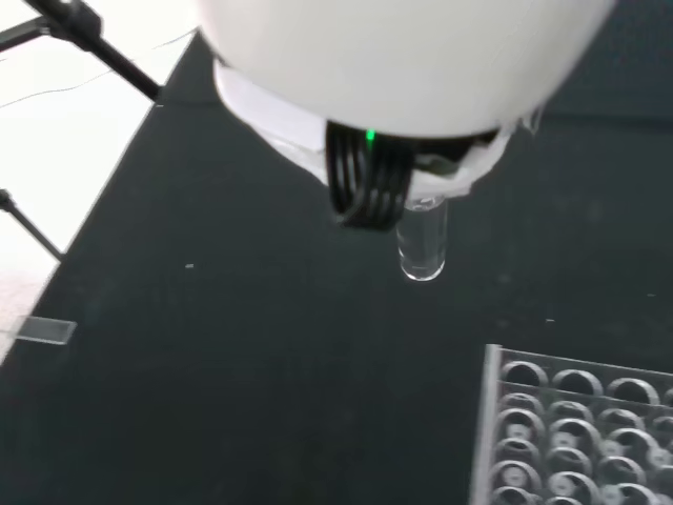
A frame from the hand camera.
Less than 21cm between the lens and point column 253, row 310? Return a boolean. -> false
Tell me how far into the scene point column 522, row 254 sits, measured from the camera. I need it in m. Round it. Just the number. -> 0.43
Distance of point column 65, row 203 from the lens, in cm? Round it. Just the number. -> 146
